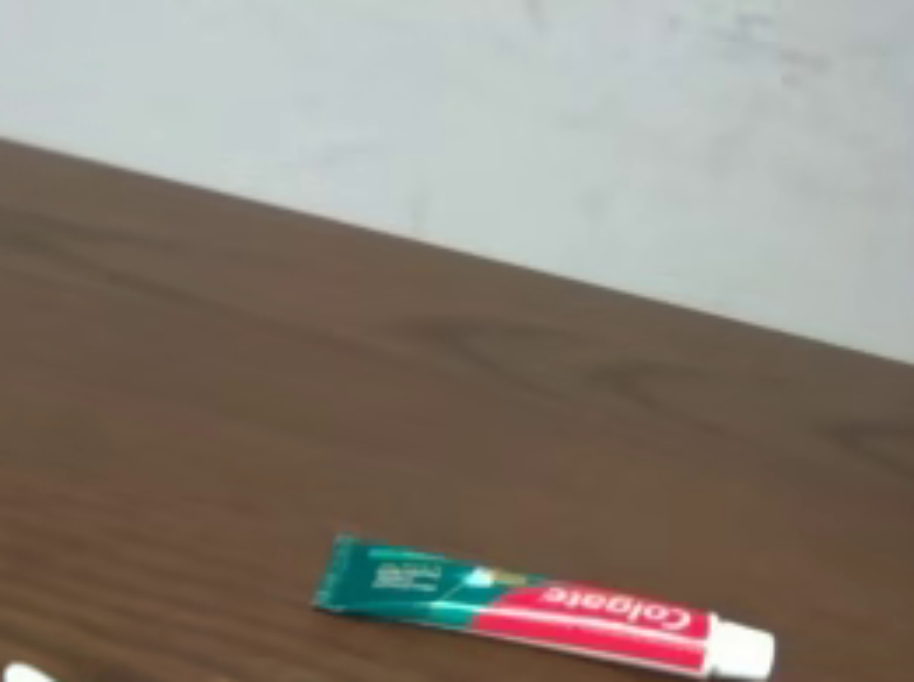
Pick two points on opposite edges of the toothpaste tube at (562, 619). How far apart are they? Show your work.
Actual span ≈ 14.7 cm
Edges: (325, 570), (771, 663)
Span in the image = √((771 - 325)² + (663 - 570)²) = 456 px
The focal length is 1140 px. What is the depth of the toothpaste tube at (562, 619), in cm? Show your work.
Distance = focal length × actual span / span in the image = 1140 × 14.7 / 456 = 36.8 cm
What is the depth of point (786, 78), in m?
0.560
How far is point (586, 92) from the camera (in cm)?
56.9
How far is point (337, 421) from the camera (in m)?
0.453
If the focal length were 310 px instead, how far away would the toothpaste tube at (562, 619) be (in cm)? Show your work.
Distance = focal length × actual span / span in the image = 310 × 14.7 / 456 = 10.0 cm
